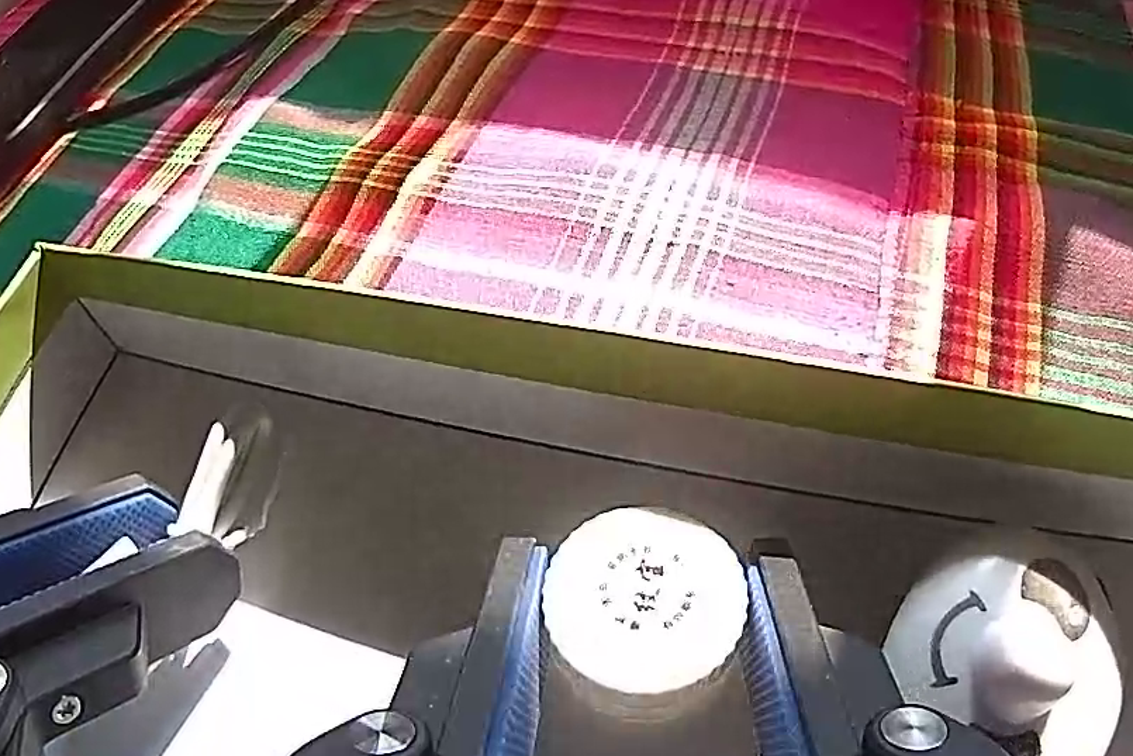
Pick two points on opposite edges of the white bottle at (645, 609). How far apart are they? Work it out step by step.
Real size ≈ 2.8 cm
Edges: (645, 508), (645, 715)
Size in the image = 715 - 508 = 207 px
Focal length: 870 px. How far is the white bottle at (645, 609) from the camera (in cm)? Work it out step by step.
Distance = focal length * real size / size in the image = 870 * 2.8 / 207 = 11.8 cm
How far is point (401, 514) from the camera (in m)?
0.14
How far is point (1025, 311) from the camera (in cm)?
15.8
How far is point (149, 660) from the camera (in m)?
0.11
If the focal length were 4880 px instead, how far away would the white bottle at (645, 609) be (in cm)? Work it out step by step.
Distance = focal length * real size / size in the image = 4880 * 2.8 / 207 = 66.0 cm
